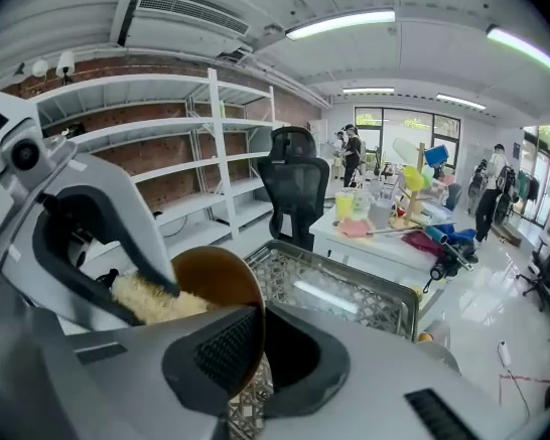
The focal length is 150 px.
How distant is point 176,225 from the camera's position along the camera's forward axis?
5.653 ft

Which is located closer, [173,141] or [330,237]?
[330,237]

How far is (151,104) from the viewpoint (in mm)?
1126

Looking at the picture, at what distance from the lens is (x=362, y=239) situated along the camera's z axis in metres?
0.468

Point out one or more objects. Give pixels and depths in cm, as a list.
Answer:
- sponge (152,298): 5.2 cm
- bowl (210,281): 12.4 cm
- black office chair (300,186): 81.9 cm

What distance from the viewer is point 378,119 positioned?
11.658 feet

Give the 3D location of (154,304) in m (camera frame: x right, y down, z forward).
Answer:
(-0.055, 0.039, 0.052)

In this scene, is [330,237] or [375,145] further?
[375,145]

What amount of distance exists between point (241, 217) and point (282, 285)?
67.66 inches

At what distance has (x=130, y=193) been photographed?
0.064 meters

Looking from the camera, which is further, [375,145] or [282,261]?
[375,145]

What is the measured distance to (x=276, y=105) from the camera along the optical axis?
273.5 centimetres

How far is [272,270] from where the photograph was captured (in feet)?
1.740

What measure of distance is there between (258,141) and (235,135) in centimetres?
37.3

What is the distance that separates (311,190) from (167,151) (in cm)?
170.4

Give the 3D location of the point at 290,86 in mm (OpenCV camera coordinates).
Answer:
(357, -2687, 2507)

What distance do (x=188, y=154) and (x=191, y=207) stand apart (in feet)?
2.634

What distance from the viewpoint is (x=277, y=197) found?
0.964 m
